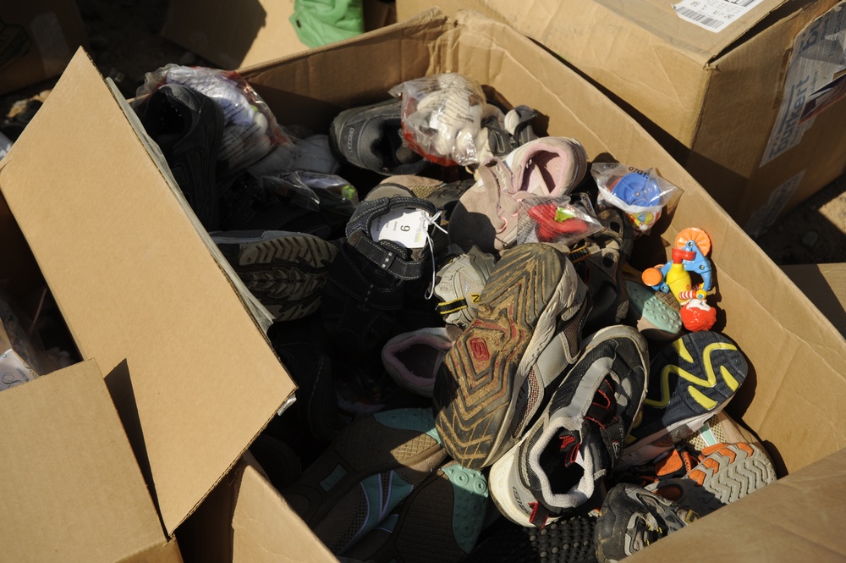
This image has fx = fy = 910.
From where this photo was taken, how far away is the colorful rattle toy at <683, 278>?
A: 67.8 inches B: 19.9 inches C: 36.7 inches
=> C
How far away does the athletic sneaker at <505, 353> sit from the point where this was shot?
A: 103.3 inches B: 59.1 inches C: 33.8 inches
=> C
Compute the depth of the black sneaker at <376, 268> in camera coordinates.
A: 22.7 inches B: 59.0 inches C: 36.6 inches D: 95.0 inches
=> C
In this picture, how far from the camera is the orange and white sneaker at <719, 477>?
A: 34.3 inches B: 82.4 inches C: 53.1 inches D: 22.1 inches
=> A
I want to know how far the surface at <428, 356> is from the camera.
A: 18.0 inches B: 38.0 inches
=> B
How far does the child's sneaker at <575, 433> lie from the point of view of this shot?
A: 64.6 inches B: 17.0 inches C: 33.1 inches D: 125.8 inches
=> C
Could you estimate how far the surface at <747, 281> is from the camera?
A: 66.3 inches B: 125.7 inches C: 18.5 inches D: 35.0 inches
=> D
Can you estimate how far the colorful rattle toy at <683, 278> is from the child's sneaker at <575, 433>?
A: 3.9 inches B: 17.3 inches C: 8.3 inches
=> C
